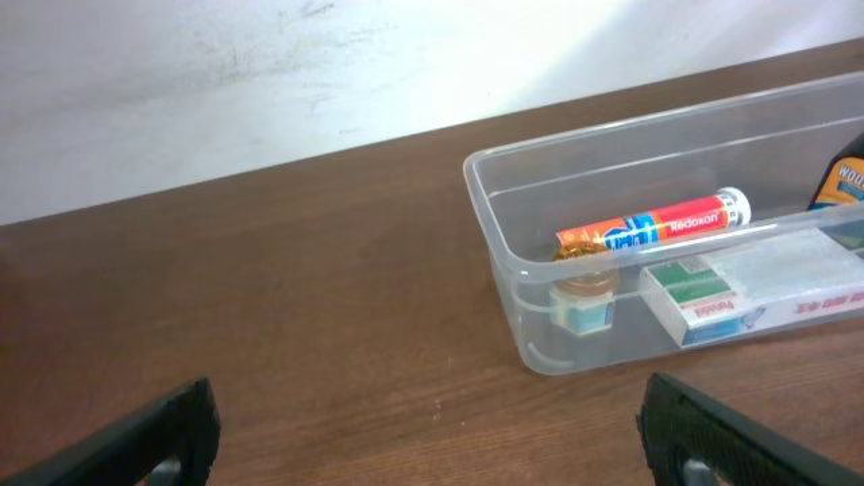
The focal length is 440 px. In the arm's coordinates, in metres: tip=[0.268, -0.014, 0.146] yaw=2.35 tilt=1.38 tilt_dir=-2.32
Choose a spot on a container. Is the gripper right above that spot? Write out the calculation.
Container: pixel (758, 142)
Where the gripper would land: below the image
Error right in the image ≈ 0.229 m
Error up in the image ≈ 0.250 m
Image right, in the arm's axes = (cos(yaw), sin(yaw)) = (cos(2.35), sin(2.35)) = (-0.703, 0.711)
Image up, in the arm's axes = (-sin(yaw), cos(yaw)) = (-0.711, -0.703)
Move = error right × image right + error up × image up = 0.229 × (-0.703, 0.711) + 0.250 × (-0.711, -0.703) = (-0.339, -0.013) m
New position = tip + move = (0.268, -0.014) + (-0.339, -0.013) = (-0.071, -0.027) m
Distance to move = √((-0.339)² + (-0.013)²) = 0.339 m
Lined up (within 0.02 m)? 0.339 ≥ 0.02, so no
